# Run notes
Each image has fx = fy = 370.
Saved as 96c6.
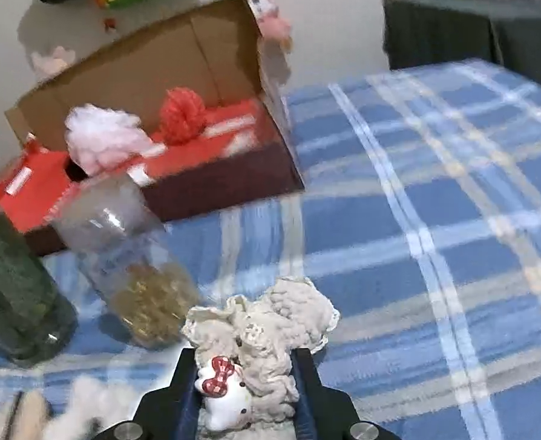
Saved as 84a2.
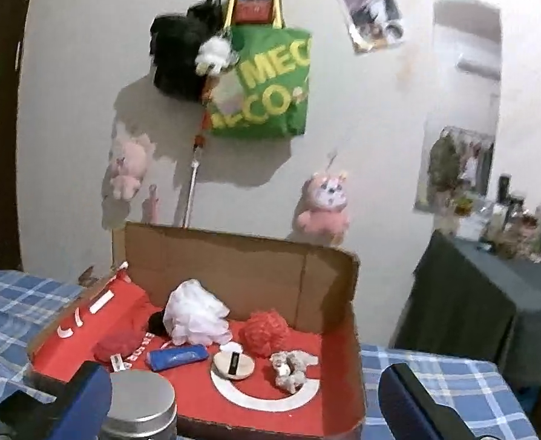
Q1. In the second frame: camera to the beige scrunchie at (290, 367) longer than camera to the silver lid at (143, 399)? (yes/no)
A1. yes

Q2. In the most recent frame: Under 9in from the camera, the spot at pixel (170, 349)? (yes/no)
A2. no

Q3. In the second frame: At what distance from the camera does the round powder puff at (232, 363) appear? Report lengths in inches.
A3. ~17.0in

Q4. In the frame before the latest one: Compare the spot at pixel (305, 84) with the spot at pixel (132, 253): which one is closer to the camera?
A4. the spot at pixel (132, 253)

